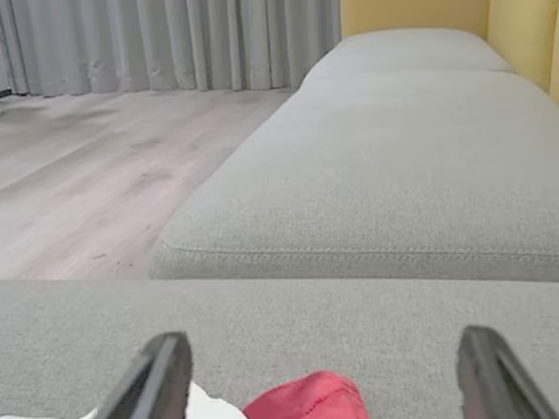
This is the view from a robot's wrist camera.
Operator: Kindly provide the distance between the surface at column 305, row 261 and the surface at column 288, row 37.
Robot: Looks like 3.205 m.
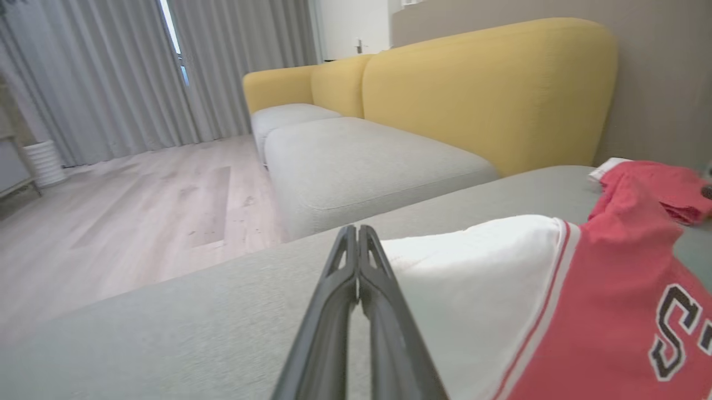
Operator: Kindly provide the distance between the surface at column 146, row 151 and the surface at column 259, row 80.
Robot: Looks like 1.691 m.
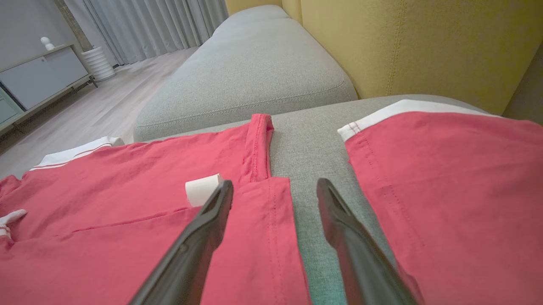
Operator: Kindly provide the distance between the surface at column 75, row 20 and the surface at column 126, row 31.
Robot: Looks like 0.693 m.
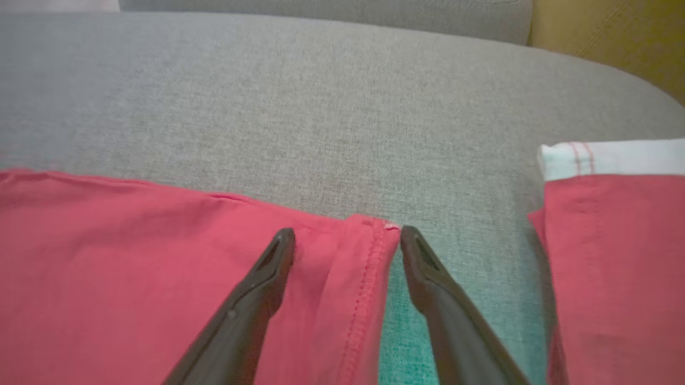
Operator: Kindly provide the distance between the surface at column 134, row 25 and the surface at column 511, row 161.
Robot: Looks like 0.272 m.
